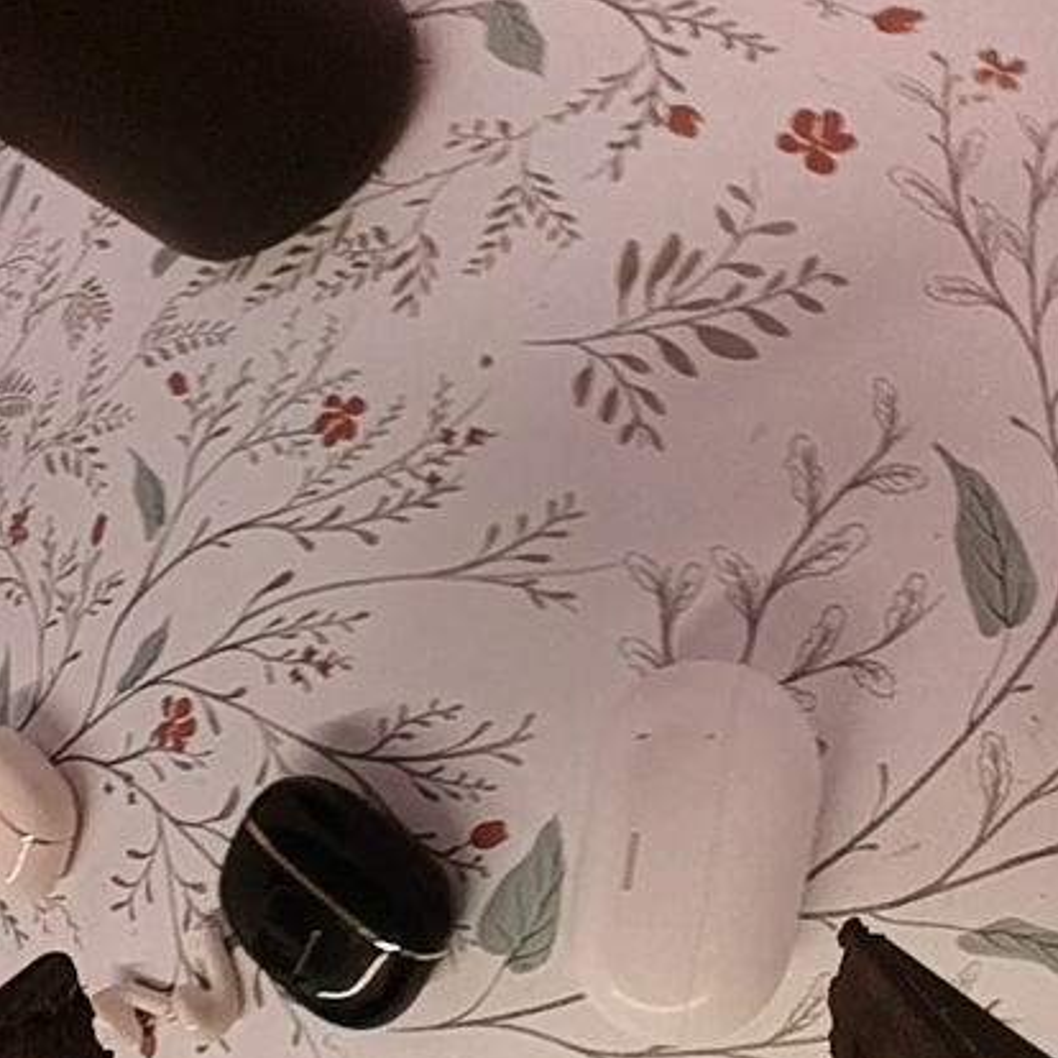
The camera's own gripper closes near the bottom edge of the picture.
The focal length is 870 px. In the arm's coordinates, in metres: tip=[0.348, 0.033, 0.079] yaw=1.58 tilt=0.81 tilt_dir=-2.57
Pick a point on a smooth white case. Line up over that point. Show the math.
Smooth white case: pixel (706, 793)
Going straight down, the gripper lands at: (601, 928)
Gap right in the image ≈ 0.018 m
Gap up in the image ≈ 0.023 m
Image right, in the arm's axes = (cos(yaw), sin(yaw)) = (cos(1.58), sin(1.58)) = (-0.009, 1.000)
Image up, in the arm's axes = (-sin(yaw), cos(yaw)) = (-1.000, -0.009)
Move = gap right × image right + gap up × image up = 0.018 × (-0.009, 1.000) + 0.023 × (-1.000, -0.009) = (-0.023, 0.018) m
New position = tip + move = (0.348, 0.033) + (-0.023, 0.018) = (0.325, 0.051) m
Length of the move = √((-0.023)² + 0.018²) = 0.029 m
Lined up to begin with (within 0.02 m)? 0.029 ≥ 0.02, so no
